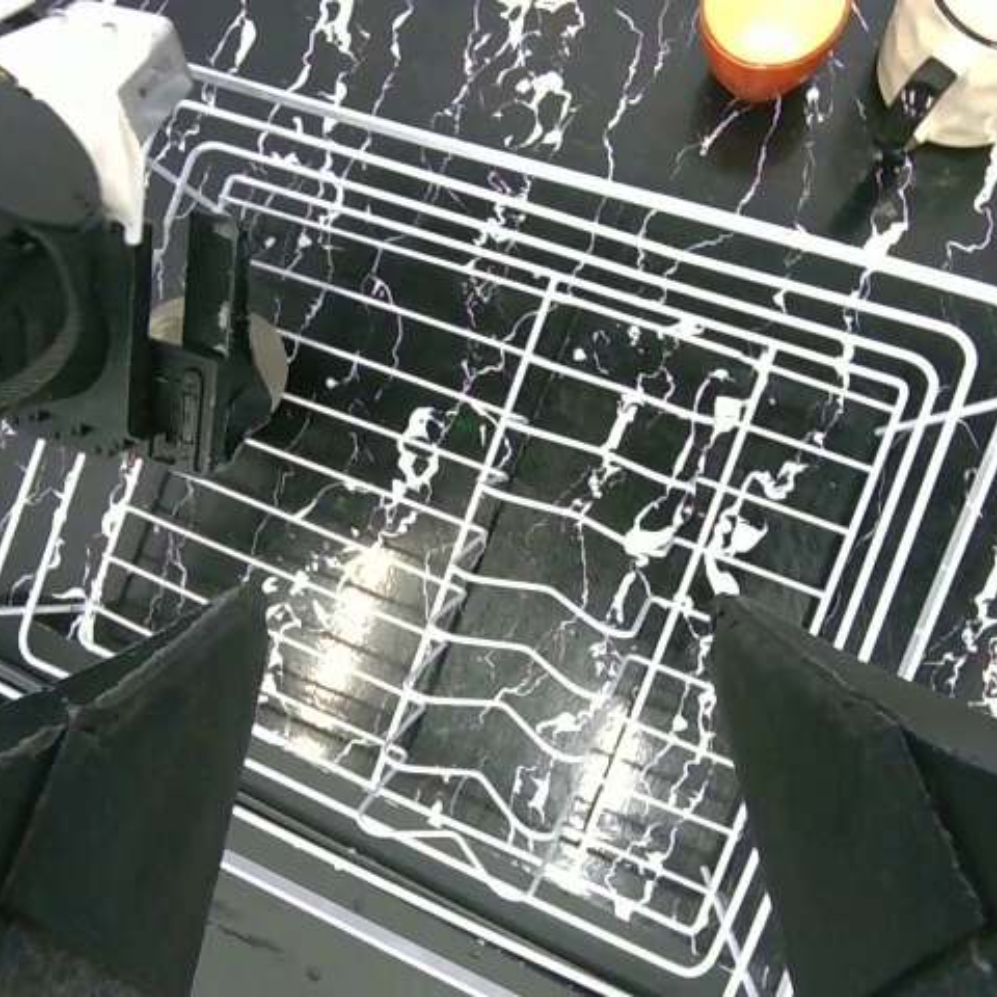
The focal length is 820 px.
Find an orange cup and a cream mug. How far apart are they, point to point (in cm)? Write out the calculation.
Orange cup: pixel (763, 42), depth ≈ 35.7 cm
Cream mug: pixel (971, 71), depth ≈ 32.5 cm
Difference in the image plane ≈ 7.9 cm
Depth difference = 35.7 - 32.5 = 3.2 cm
Straight-line distance = sqrt(difference in the image plane^2 + depth difference^2) = sqrt(7.9^2 + 3.2^2) = 8.5 cm
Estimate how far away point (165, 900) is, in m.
0.104
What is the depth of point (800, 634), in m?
0.118
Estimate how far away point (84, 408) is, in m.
0.306
